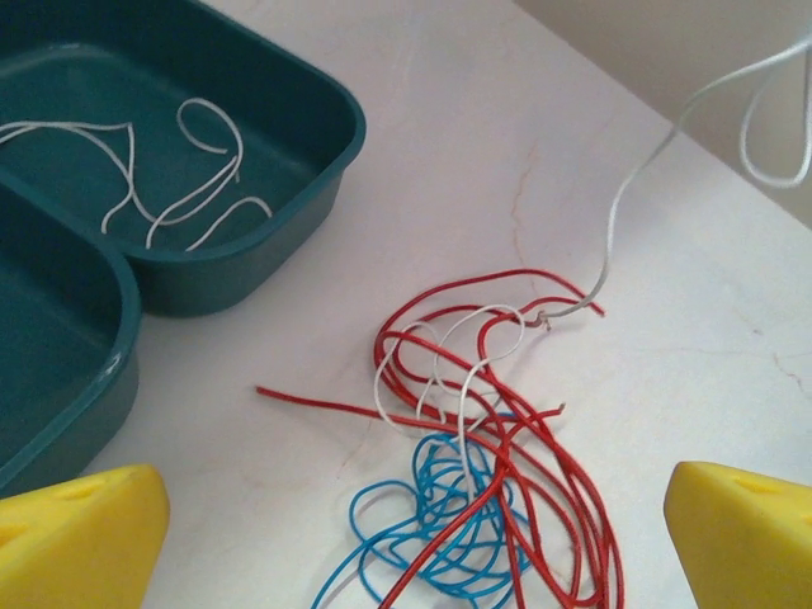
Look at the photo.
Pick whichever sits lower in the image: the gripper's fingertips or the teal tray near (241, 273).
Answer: the gripper's fingertips
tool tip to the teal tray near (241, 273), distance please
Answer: 16.1 cm
